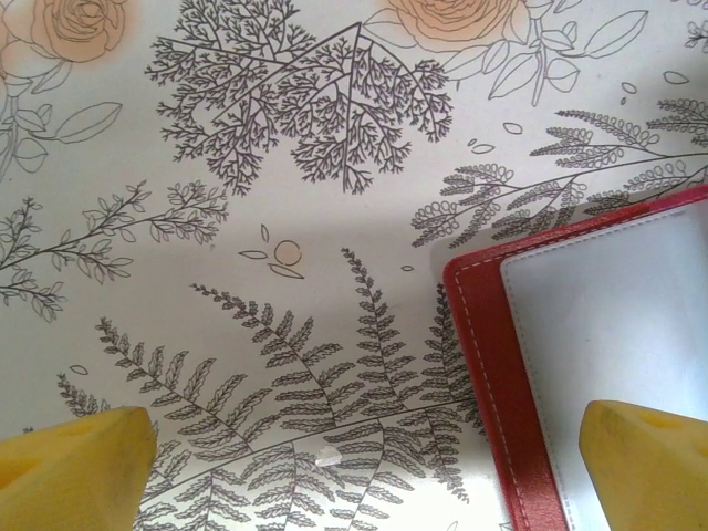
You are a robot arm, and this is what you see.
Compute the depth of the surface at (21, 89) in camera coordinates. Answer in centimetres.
12.2
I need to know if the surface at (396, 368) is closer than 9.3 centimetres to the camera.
no
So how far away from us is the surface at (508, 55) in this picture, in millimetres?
120
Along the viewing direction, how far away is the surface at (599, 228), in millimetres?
116
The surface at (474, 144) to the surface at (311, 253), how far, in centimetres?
5.5
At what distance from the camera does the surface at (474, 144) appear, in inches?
4.7
